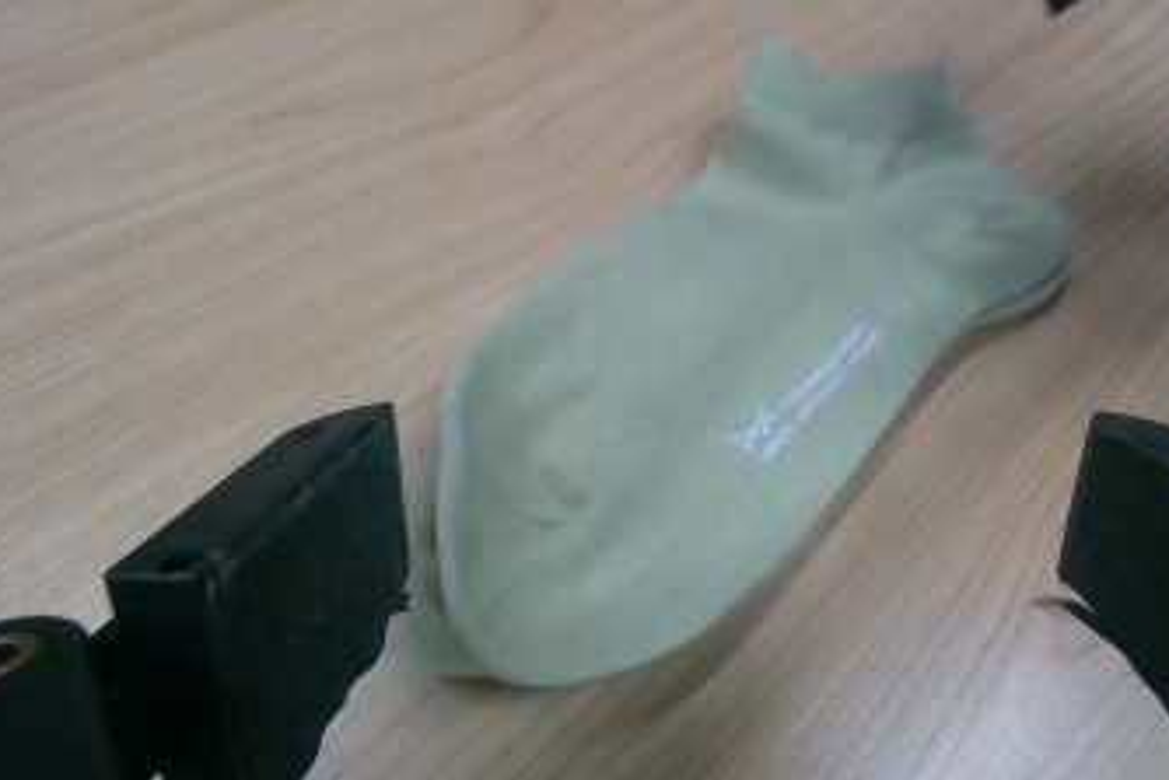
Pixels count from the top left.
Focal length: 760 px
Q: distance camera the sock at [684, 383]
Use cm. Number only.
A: 17.0
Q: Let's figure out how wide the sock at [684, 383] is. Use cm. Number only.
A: 7.7
